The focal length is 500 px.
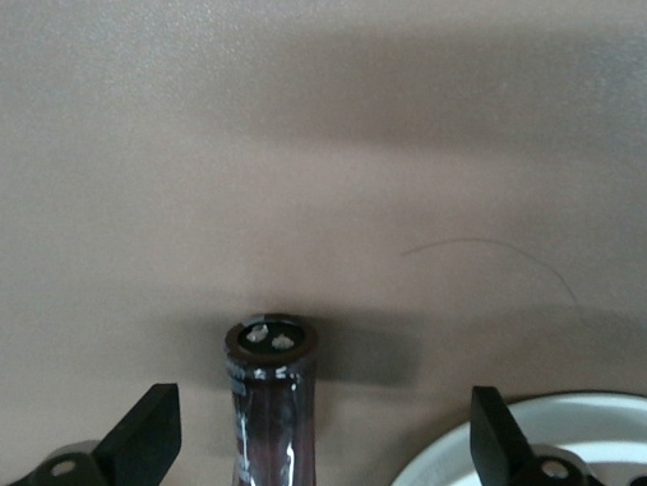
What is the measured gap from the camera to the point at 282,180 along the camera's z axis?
0.511 ft

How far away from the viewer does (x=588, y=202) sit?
0.15m

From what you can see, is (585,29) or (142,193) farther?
(142,193)

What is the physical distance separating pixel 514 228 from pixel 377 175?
0.05m

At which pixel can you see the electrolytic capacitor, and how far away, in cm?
[271, 415], 15.1 cm

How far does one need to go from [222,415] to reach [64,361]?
0.198 ft

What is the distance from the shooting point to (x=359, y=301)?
168 millimetres

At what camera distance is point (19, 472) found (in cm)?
20.6

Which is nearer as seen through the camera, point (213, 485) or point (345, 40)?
point (345, 40)

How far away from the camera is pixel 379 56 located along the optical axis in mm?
140

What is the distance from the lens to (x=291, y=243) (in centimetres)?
16.3

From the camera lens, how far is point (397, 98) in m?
0.14

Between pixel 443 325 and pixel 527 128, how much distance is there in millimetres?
70

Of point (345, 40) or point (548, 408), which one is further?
point (548, 408)

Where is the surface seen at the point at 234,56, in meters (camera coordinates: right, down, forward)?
(-0.026, -0.054, 0.144)

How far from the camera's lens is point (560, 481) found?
0.10m

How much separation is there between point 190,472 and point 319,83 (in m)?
0.16

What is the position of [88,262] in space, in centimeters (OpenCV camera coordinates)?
(-7.9, 0.6, 17.1)
